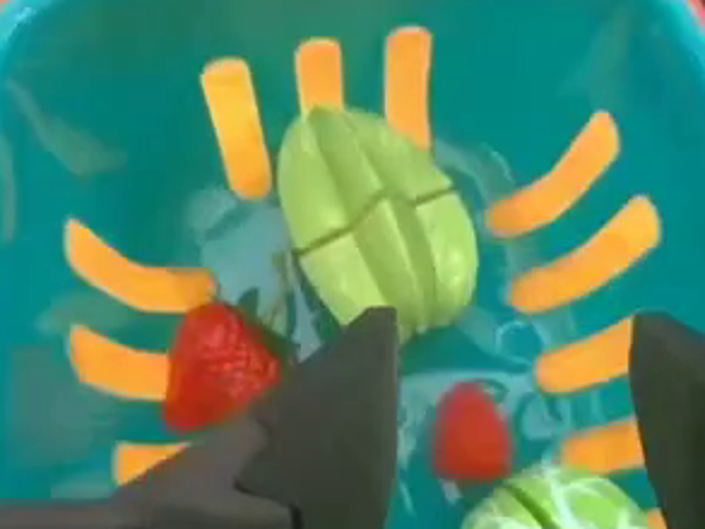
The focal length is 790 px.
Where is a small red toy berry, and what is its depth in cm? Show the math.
Position in the image: (470, 443)
Edge pixels: (471, 383), (471, 482)
Apparent span = 482 − 383 = 99 px
Physical span ≈ 2.8 cm
Distance from the camera = focal length × physical span ÷ apparent span = 790 × 2.8 ÷ 99 = 22.3 cm
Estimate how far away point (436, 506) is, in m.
0.227
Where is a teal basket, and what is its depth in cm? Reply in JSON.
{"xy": [480, 10], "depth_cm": 20.8}
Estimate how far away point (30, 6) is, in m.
0.159
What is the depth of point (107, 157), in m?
0.197
